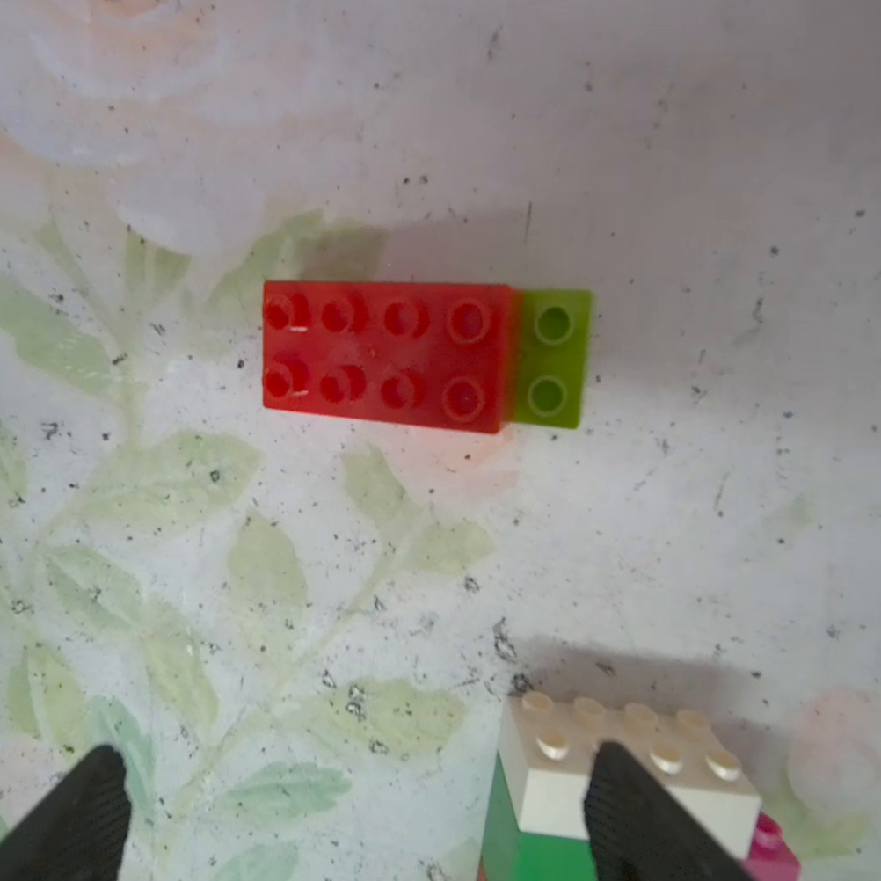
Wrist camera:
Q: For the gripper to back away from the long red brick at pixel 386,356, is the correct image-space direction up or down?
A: down
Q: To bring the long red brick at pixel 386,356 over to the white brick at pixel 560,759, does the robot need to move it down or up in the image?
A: down
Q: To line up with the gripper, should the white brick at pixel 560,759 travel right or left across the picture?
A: left
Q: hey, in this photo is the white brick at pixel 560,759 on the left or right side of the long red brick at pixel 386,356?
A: right
